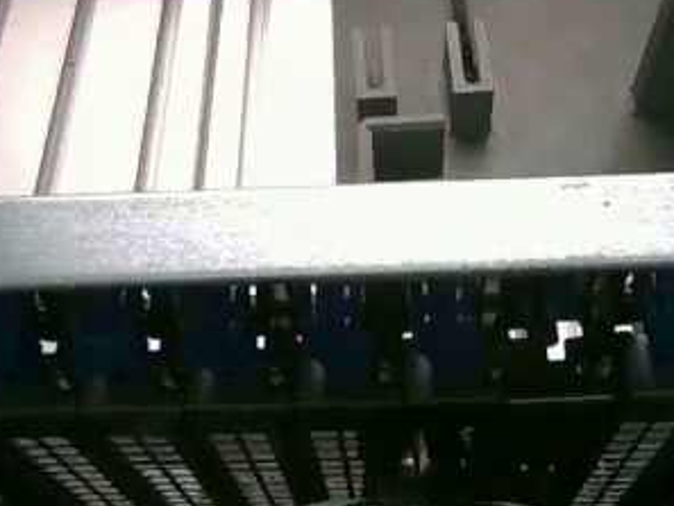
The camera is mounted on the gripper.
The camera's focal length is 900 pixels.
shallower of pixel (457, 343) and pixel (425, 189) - pixel (425, 189)
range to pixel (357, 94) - 0.33m
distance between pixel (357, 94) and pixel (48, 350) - 0.19m
